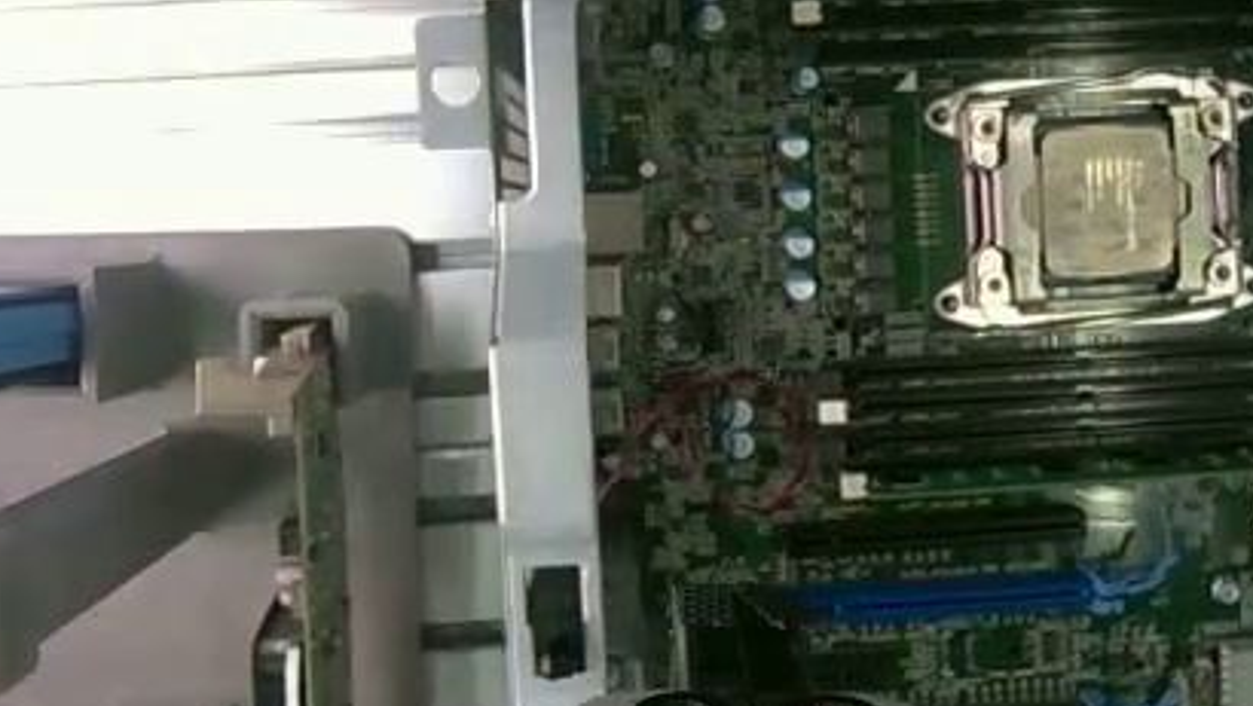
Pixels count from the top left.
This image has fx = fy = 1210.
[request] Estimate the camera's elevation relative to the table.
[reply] 37.2 cm.
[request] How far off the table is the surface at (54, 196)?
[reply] 0.0 cm.
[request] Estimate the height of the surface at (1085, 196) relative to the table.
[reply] 2.1 cm.
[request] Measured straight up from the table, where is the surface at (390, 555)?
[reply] 0.0 cm.
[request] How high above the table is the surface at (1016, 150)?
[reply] 2.0 cm.
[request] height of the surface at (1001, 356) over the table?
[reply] 1.7 cm.
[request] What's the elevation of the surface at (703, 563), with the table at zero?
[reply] 1.5 cm.
